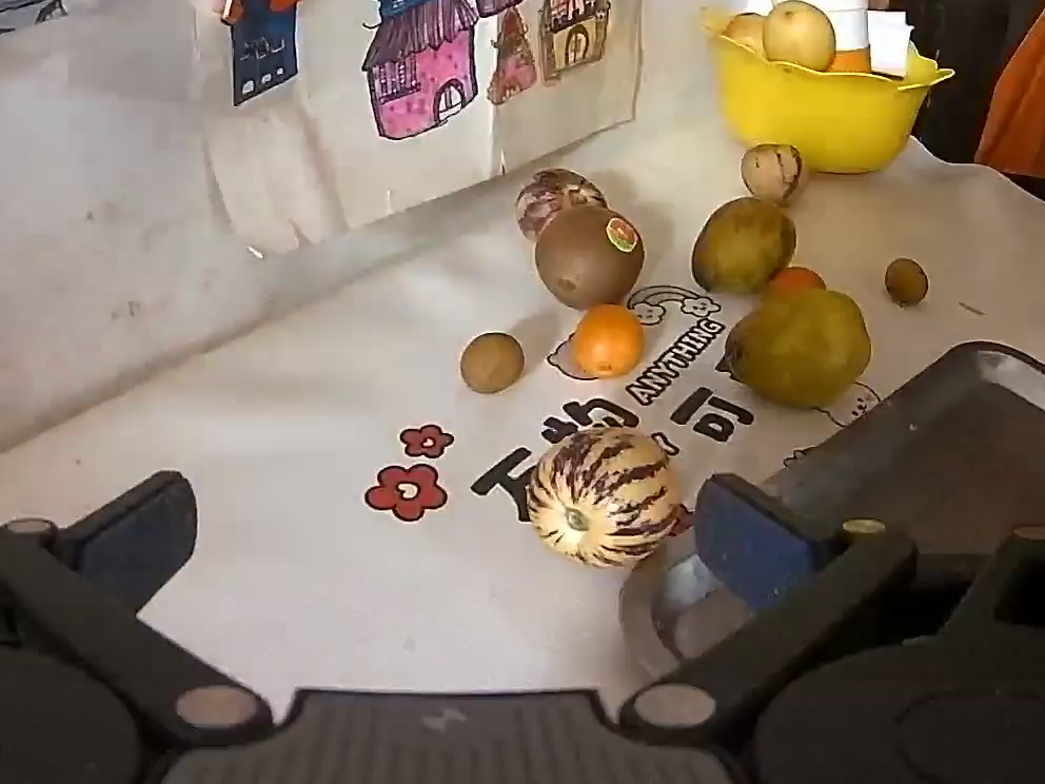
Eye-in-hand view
The yellow bowl at [850, 122] would end up on which side, left or right, if the picture were turned through 360°?
[A] right
[B] left
[A] right
Sweeping your gaze up the frame from its lower edge, which would you notice first, the kiwi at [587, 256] or the striped melon?
[A] the kiwi
[B] the striped melon
[B] the striped melon
Discarding the one that sits higher in the picture, which of the striped melon or the kiwi is kept?
[A] the striped melon
[B] the kiwi
[A] the striped melon
If the camera wanted to lean toward the yellow bowl at [850, 122], which way would it lean, right or left?
[A] right
[B] left
[A] right
A list sorted from nearest to farthest from the camera puts the kiwi before the striped melon. Is that order correct or wrong?
[A] wrong
[B] correct
[A] wrong
